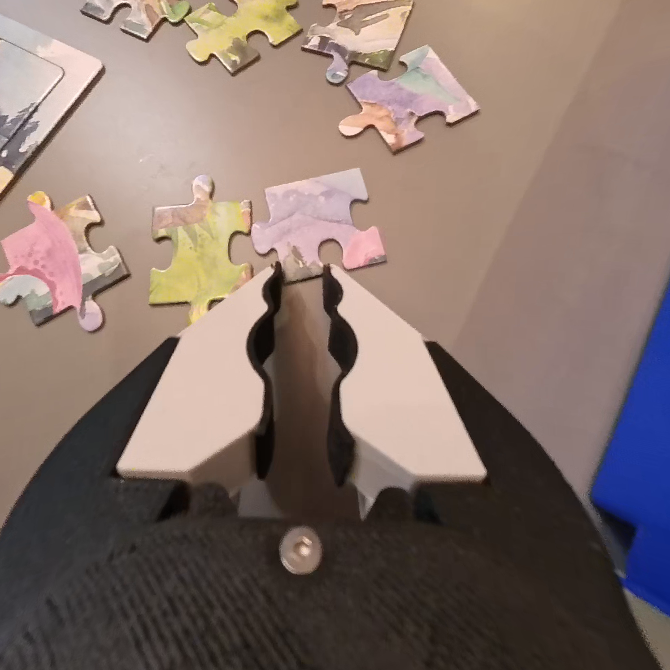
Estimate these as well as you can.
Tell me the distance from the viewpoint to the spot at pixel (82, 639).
approx. 1.7 inches

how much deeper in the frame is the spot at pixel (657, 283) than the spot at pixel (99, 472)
approx. 3.8 inches

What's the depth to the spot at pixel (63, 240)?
approx. 5.9 inches

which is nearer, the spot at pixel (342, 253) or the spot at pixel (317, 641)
the spot at pixel (317, 641)

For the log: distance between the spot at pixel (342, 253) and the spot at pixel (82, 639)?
approx. 5.4 inches

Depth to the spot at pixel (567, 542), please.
approx. 2.4 inches

